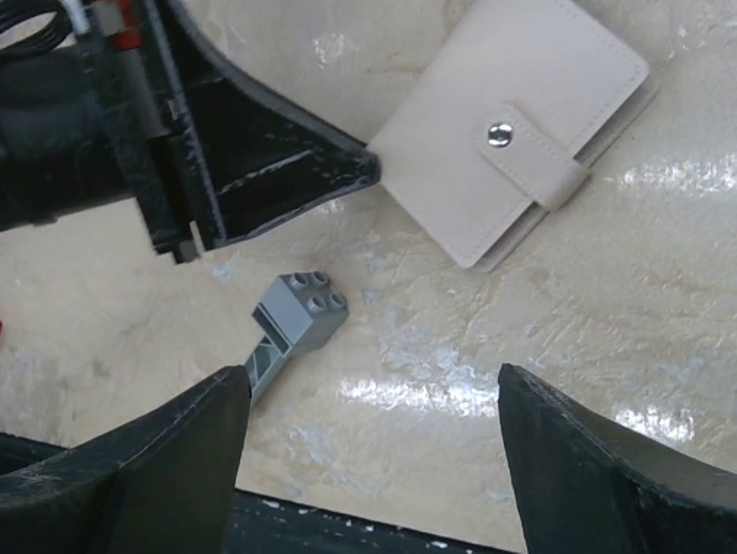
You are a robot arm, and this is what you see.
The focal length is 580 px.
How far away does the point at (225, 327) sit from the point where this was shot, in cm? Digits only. 36.0
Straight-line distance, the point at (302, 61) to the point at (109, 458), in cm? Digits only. 27.0
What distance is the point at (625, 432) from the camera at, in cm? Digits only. 9.6
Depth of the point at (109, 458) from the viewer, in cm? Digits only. 8.3
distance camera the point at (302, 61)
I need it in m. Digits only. 0.313
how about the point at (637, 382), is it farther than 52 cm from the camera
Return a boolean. False
